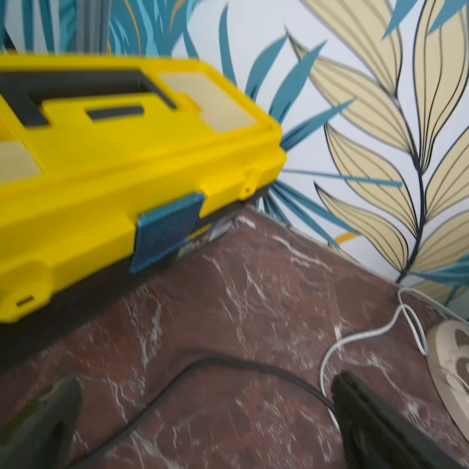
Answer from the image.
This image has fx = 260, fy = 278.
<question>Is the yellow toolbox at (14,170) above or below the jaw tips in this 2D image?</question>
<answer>Above</answer>
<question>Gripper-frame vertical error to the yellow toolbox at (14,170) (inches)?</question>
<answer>2.1 inches up</answer>
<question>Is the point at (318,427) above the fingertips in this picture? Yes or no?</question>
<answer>No</answer>
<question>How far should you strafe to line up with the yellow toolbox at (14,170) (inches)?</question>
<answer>4.0 inches to the left</answer>
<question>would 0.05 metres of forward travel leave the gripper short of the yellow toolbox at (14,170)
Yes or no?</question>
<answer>Yes</answer>
